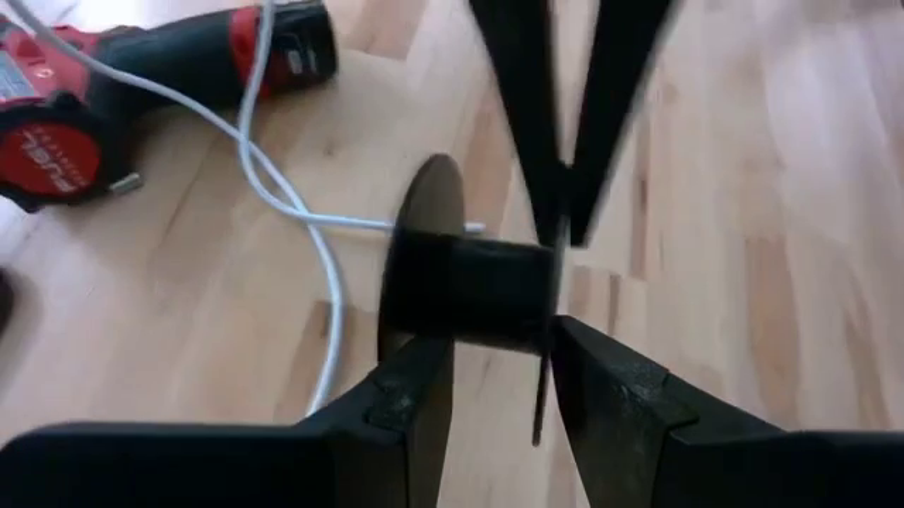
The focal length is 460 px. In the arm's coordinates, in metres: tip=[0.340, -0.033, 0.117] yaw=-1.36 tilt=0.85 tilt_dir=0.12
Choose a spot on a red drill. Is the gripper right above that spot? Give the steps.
Red drill: at (98, 92)
Going straight down, the gripper lands at: (497, 337)
Gap right in the picture ≈ -0.178 m
Gap up in the picture ≈ 0.141 m
Picture right, in the arm's axes = (cos(yaw), sin(yaw)) = (cos(-1.36), sin(-1.36)) = (0.209, -0.978)
Picture up, in the arm's axes = (-sin(yaw), cos(yaw)) = (0.978, 0.209)
Move = gap right × picture right + gap up × picture up = -0.178 × (0.209, -0.978) + 0.141 × (0.978, 0.209) = (0.101, 0.204) m
Target = tip + move = (0.340, -0.033) + (0.101, 0.204) = (0.441, 0.171) m
Distance to move = √(0.101² + 0.204²) = 0.228 m
Lined up (within 0.02 m)? 0.228 ≥ 0.02, so no
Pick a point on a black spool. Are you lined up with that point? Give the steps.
Black spool: at (473, 288)
Going straight down, the gripper lands at: (497, 337)
Gap right in the picture ≈ -0.006 m
Gap up in the picture ≈ 0.009 m
Picture right, in the arm's axes = (cos(yaw), sin(yaw)) = (cos(-1.36), sin(-1.36)) = (0.209, -0.978)
Picture up, in the arm's axes = (-sin(yaw), cos(yaw)) = (0.978, 0.209)
Move = gap right × picture right + gap up × picture up = -0.006 × (0.209, -0.978) + 0.009 × (0.978, 0.209) = (0.008, 0.008) m
Target = tip + move = (0.340, -0.033) + (0.008, 0.008) = (0.348, -0.025) m
Distance to move = √(0.008² + 0.008²) = 0.011 m
Lined up (within 0.02 m)? 0.011 < 0.02, so yes
